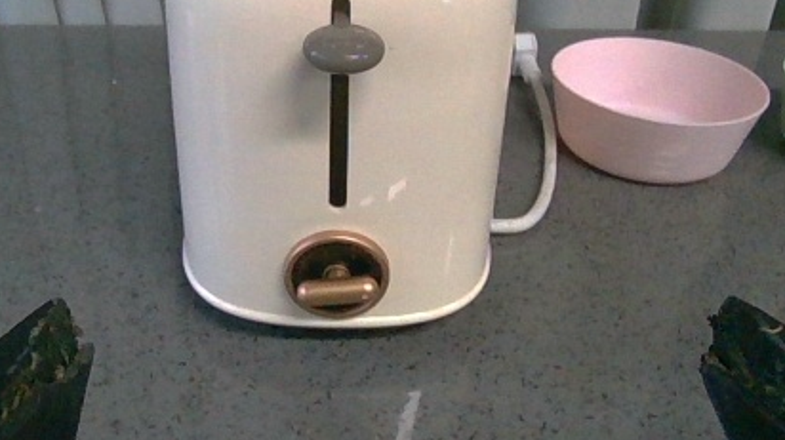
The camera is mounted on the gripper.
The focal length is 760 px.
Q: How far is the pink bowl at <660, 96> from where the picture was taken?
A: About 48.1 cm from the camera.
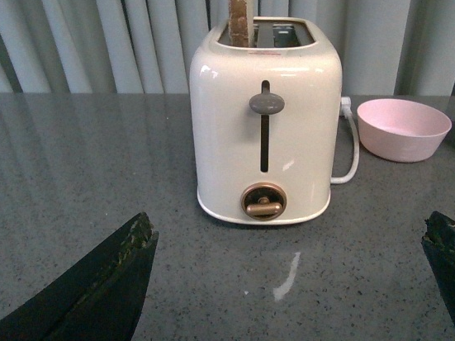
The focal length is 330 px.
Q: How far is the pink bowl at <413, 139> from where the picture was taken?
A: About 38.6 cm from the camera.
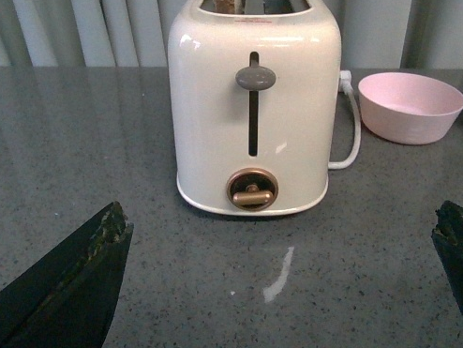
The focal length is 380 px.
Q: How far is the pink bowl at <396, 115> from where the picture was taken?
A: About 39.4 cm from the camera.
